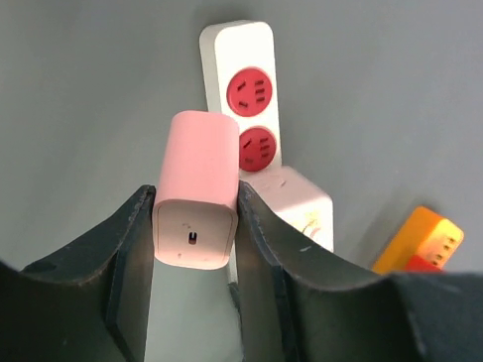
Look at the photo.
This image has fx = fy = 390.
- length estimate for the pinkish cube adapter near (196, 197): 2.2 inches.
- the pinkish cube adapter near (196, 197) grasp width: 1.0 inches.
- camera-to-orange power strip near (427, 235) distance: 15.5 inches.
